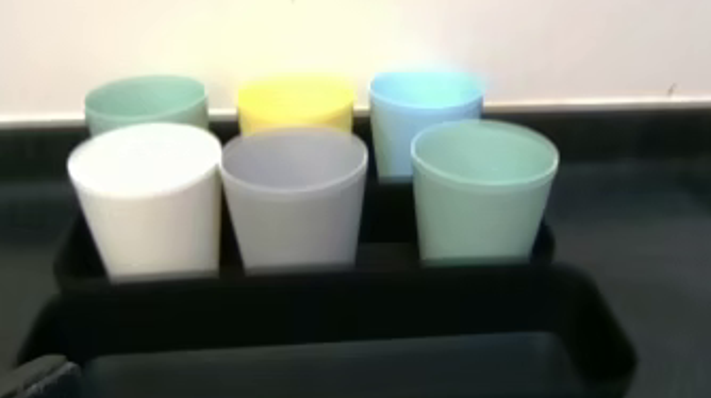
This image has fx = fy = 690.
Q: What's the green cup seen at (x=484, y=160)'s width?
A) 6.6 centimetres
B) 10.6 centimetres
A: A)
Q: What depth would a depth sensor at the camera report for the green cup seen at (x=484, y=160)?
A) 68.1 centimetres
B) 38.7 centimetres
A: B)
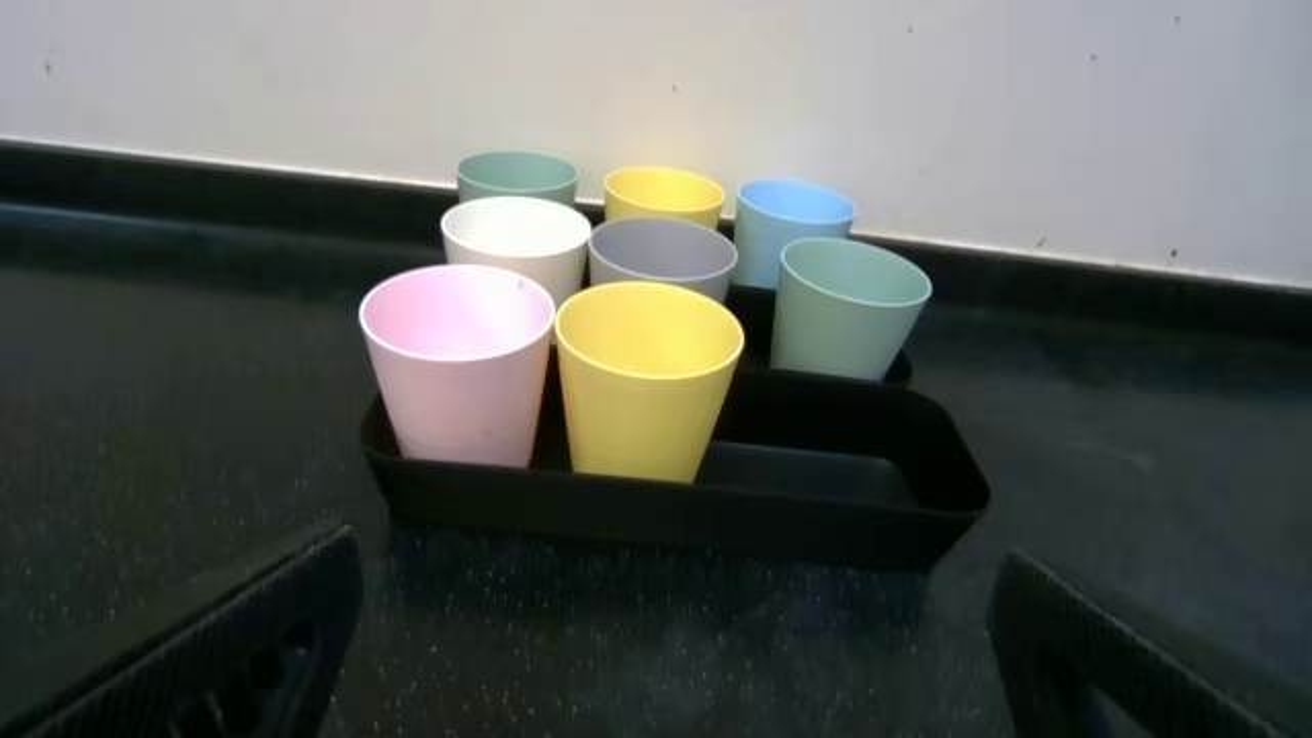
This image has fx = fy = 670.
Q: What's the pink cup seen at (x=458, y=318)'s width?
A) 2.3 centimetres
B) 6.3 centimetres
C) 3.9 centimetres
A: B)
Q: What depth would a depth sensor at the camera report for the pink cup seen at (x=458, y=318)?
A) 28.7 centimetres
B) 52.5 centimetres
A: A)
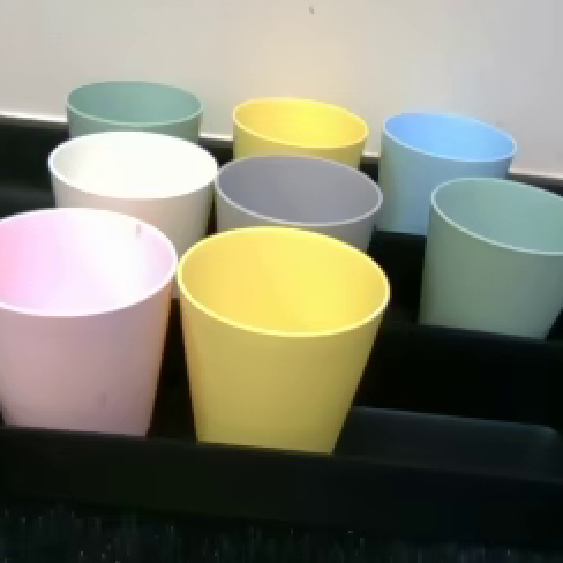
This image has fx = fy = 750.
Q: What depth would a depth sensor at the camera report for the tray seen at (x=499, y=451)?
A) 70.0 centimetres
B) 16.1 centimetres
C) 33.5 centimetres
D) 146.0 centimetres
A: C)
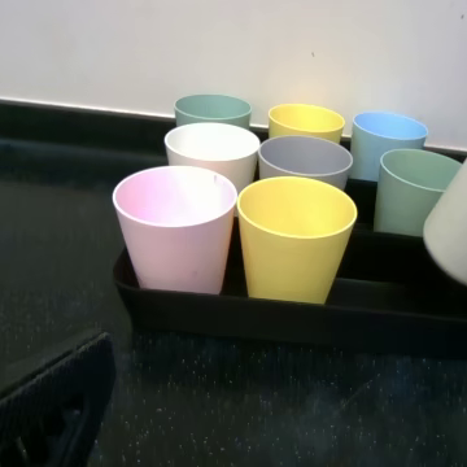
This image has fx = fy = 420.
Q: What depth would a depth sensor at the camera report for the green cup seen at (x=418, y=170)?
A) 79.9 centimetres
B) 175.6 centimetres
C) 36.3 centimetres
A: C)
